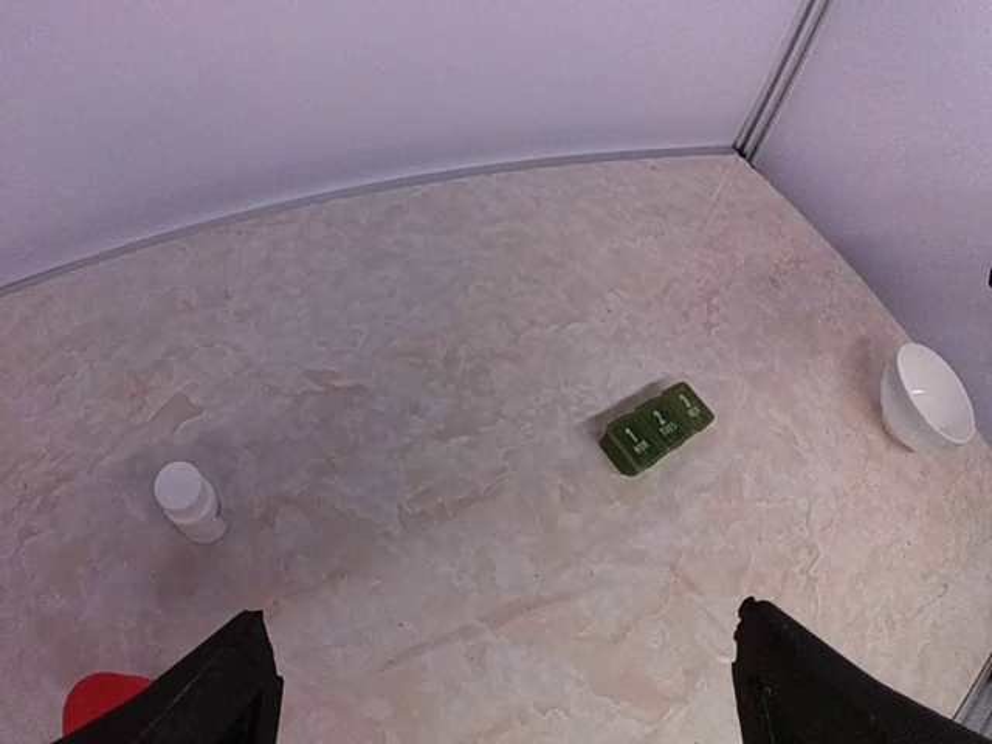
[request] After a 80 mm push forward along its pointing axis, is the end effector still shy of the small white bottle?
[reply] yep
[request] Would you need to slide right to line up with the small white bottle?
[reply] nope
